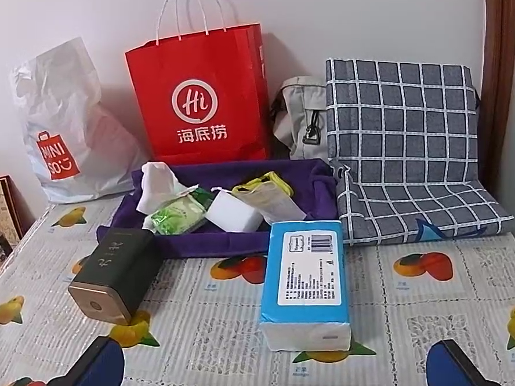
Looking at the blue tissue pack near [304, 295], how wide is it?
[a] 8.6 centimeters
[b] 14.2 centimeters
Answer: [a] 8.6 centimeters
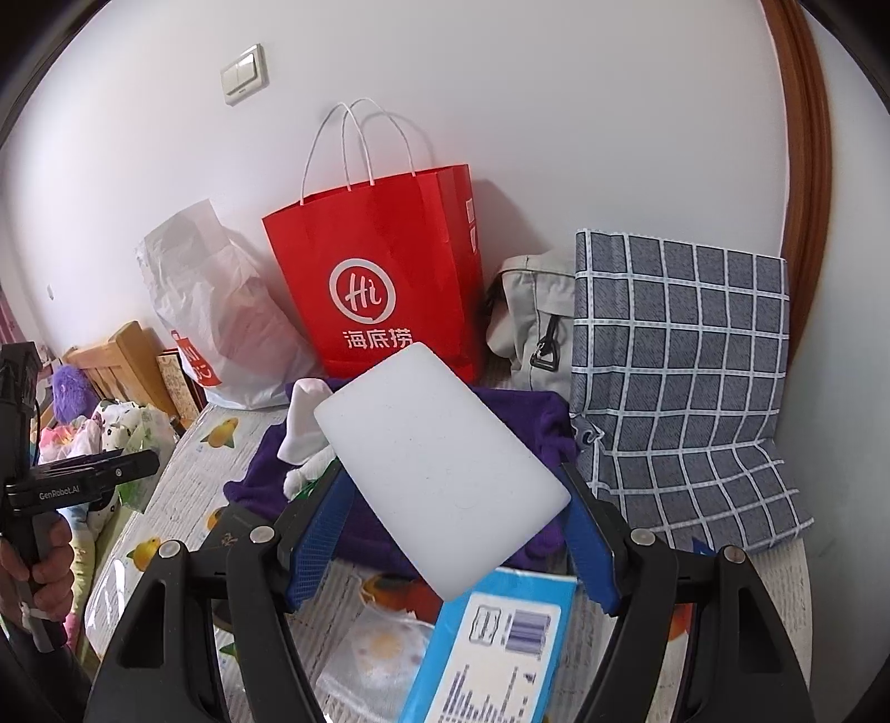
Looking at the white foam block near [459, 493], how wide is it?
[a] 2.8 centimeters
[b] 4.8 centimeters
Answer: [b] 4.8 centimeters
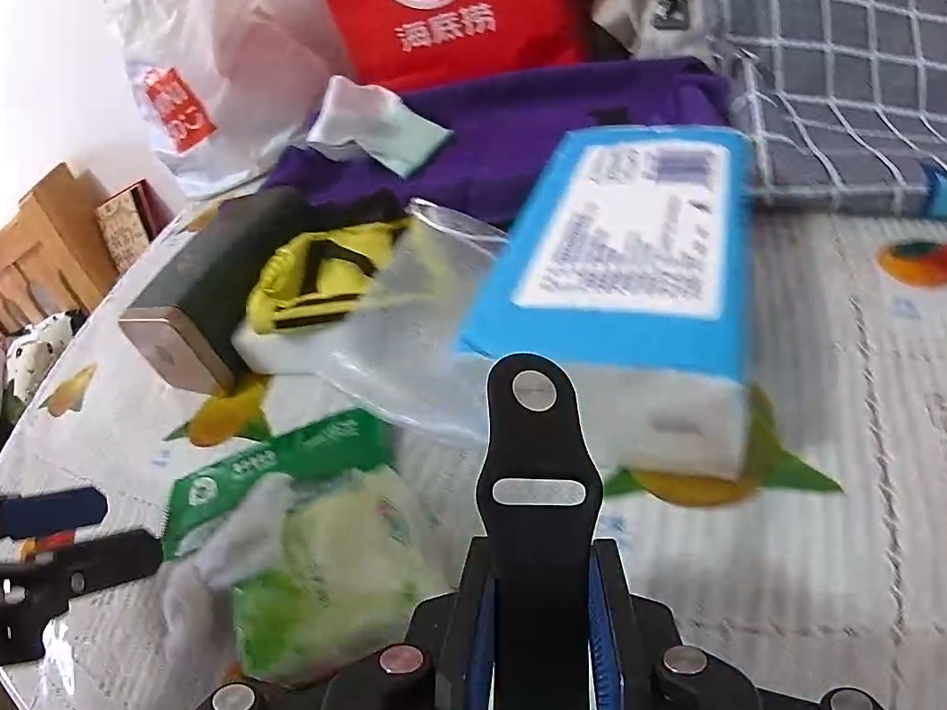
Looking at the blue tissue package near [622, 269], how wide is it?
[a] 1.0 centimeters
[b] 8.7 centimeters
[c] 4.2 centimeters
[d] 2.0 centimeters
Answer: [b] 8.7 centimeters
